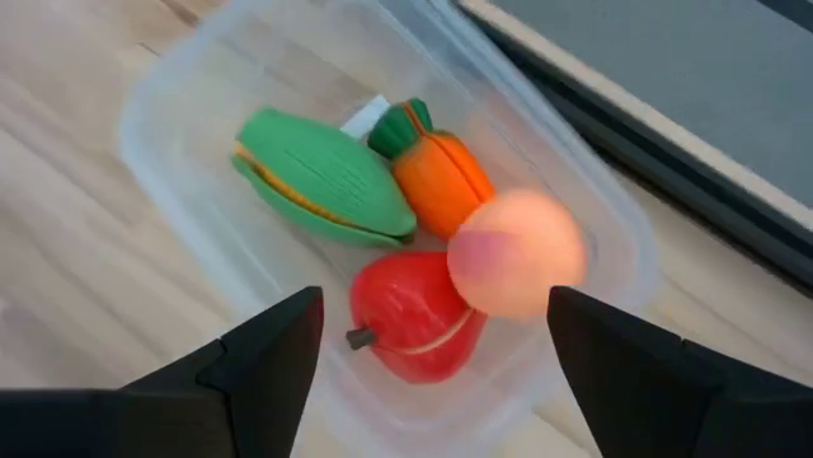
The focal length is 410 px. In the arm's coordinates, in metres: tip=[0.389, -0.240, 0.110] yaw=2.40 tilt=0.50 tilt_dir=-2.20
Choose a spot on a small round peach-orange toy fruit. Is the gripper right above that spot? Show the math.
Small round peach-orange toy fruit: pixel (517, 253)
Going straight down, the gripper lands at: (438, 298)
Error right in the picture: about 0.028 m
Error up in the picture: about 0.016 m
Picture right, in the arm's axes = (cos(yaw), sin(yaw)) = (cos(2.40), sin(2.40)) = (-0.737, 0.675)
Picture up, in the arm's axes = (-sin(yaw), cos(yaw)) = (-0.675, -0.737)
Move = error right * picture right + error up * picture up = 0.028 * (-0.737, 0.675) + 0.016 * (-0.675, -0.737) = (-0.031, 0.007) m
Goal = tip + move = (0.389, -0.240) + (-0.031, 0.007) = (0.358, -0.233) m
Distance to move = sqrt((-0.031)^2 + 0.007^2) = 0.032 m
Lined up (within 0.02 m)? 0.032 >= 0.02, so no
